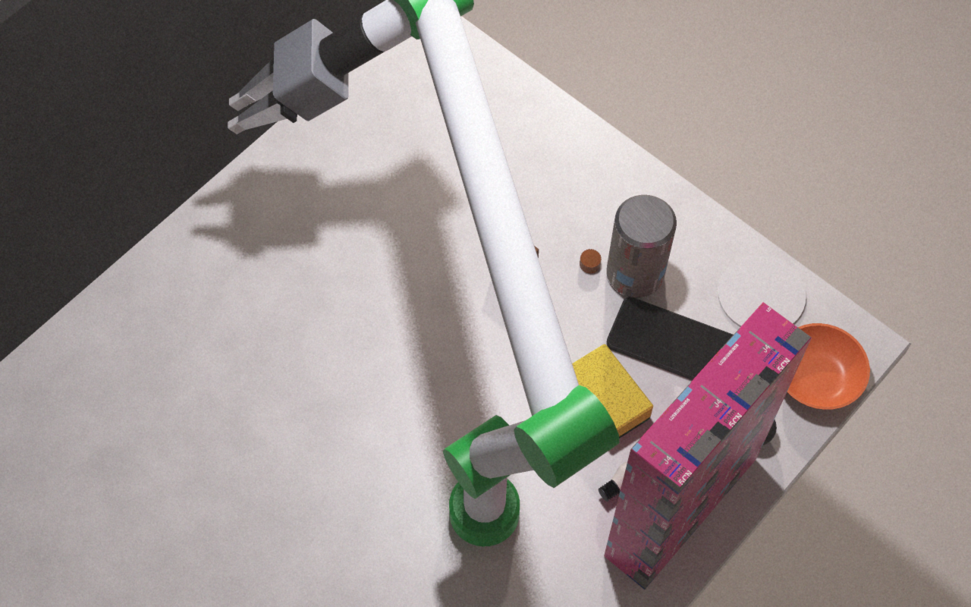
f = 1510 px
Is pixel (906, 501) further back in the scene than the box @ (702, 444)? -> yes
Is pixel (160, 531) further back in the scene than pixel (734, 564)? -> no
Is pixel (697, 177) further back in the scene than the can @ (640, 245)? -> yes
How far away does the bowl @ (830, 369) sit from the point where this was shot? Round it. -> 1.7 m, roughly.
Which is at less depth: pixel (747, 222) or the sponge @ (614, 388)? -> The sponge @ (614, 388) is nearer the lens.
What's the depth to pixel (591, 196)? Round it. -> The depth is 1.8 m.
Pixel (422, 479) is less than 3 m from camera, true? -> yes
